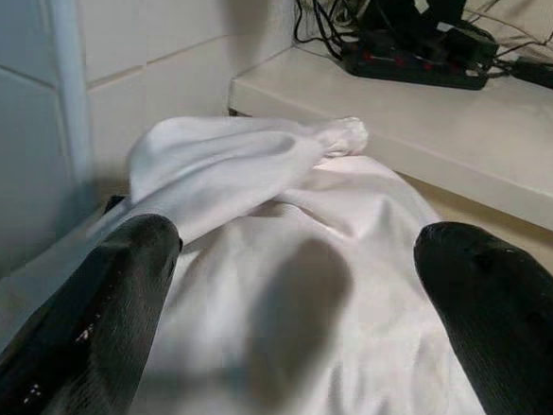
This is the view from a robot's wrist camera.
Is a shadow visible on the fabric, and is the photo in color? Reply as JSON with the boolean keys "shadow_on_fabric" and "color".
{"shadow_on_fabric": true, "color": true}

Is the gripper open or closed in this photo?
It is open.

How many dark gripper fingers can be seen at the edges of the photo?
Two dark gripper fingers can be seen.

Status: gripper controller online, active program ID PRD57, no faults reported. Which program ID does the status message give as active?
PRD57

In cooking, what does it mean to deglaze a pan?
It means adding liquid to a hot pan to loosen and dissolve the browned bits stuck to the bottom.

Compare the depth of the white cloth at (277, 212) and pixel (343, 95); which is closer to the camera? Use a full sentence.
Of the white cloth at (277, 212) and pixel (343, 95), the one in front from the camera's view is the white cloth at (277, 212).

